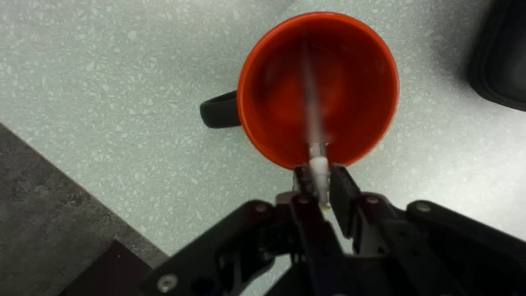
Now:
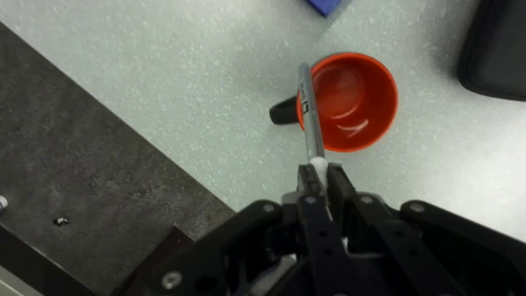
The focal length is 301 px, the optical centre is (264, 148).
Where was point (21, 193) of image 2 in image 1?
out of view
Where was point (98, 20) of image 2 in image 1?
out of view
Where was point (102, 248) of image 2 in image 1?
[26, 263]
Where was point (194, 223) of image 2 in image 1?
[139, 236]
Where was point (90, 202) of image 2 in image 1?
[12, 209]
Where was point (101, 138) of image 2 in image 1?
hidden
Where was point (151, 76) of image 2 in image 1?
[29, 47]
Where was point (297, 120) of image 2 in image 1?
[242, 126]
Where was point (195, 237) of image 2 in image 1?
[139, 251]
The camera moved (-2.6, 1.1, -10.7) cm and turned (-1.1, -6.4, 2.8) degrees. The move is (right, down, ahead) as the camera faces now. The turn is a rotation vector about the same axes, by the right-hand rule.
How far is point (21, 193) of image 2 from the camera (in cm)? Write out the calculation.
Same point in image 1: out of view, so can't triangulate
Depth by eye ≈ 135.1 cm
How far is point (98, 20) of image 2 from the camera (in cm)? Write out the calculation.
Same point in image 1: out of view, so can't triangulate
Depth by eye ≈ 35.0 cm
